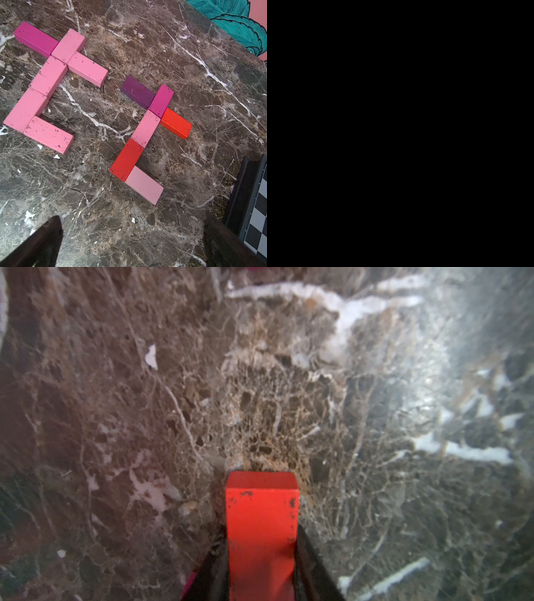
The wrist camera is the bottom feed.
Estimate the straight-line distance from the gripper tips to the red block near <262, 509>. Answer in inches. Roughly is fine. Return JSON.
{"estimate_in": 1}
